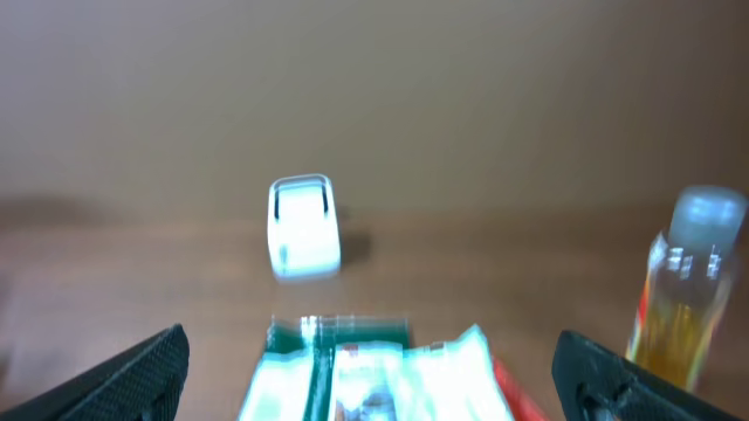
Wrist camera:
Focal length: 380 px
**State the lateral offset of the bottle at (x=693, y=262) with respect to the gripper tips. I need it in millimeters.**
195 millimeters right

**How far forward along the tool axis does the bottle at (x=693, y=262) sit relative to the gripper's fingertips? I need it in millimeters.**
124 millimeters

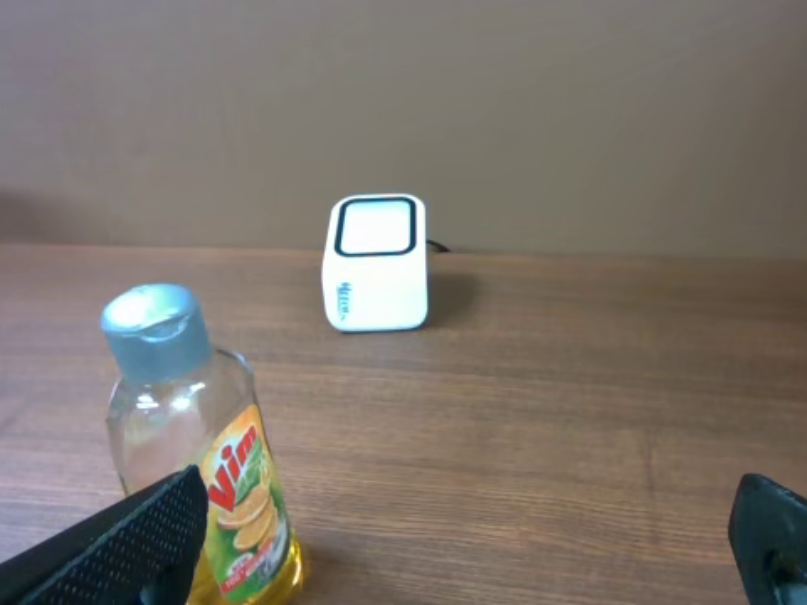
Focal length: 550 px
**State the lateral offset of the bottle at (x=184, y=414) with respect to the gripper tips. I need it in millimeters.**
104 millimeters left

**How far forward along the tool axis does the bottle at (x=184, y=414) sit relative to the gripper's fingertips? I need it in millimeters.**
90 millimeters

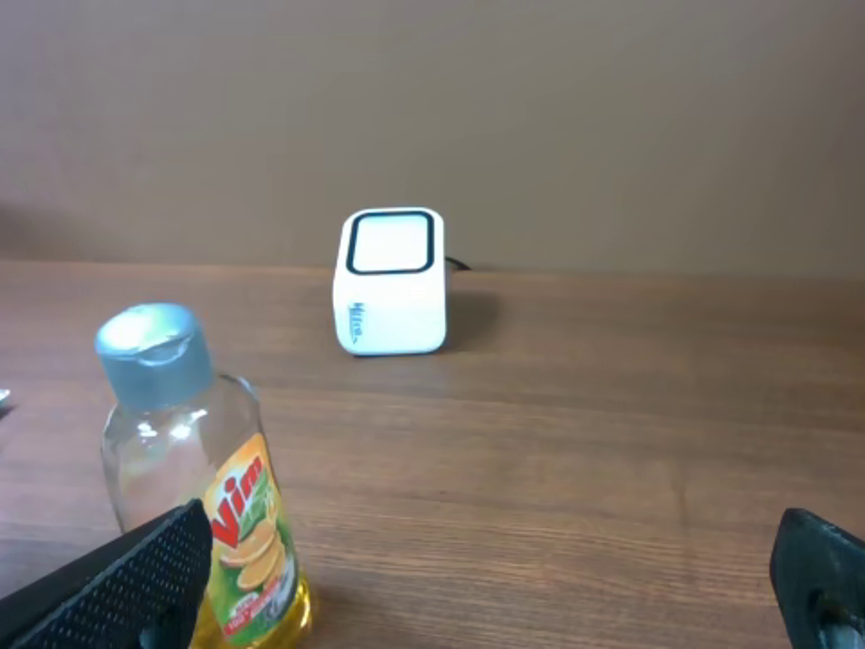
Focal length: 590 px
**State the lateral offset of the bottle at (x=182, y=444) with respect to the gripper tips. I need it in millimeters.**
105 millimeters left

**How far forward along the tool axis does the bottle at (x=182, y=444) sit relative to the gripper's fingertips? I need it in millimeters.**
89 millimeters

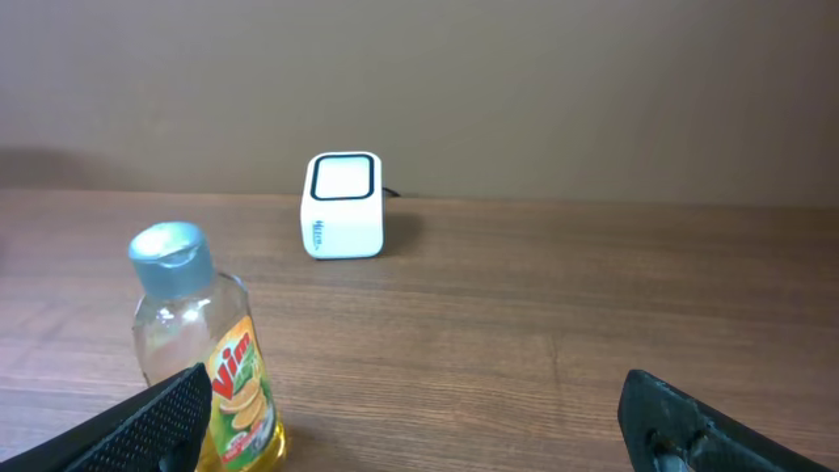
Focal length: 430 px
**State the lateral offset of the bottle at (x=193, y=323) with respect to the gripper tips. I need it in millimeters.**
104 millimeters left

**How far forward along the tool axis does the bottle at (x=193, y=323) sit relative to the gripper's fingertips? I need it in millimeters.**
90 millimeters

